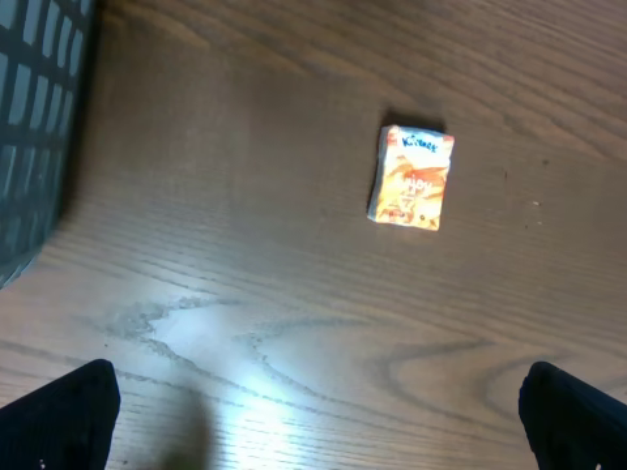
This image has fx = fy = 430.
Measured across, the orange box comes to fifty-three millimetres.
